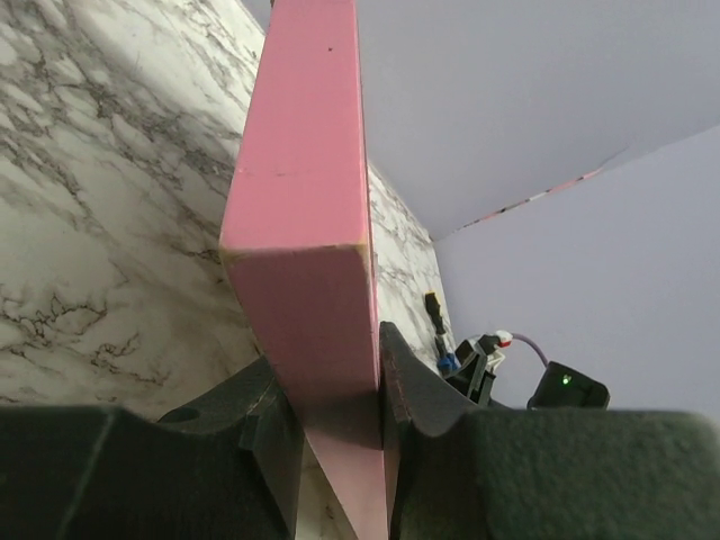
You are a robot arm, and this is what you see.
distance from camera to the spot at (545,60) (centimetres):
70
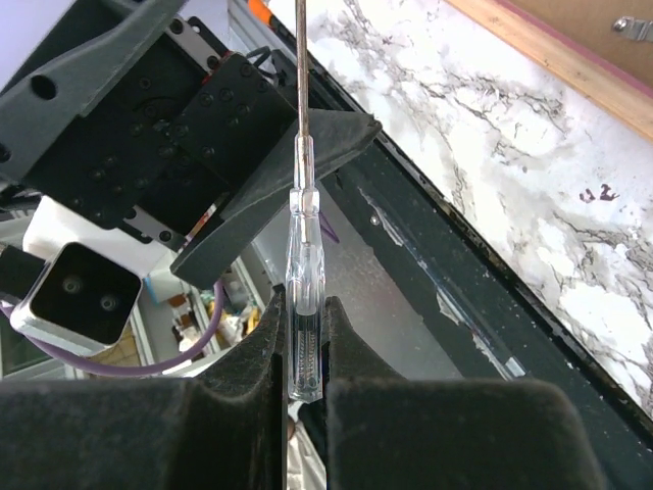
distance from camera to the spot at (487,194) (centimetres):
30
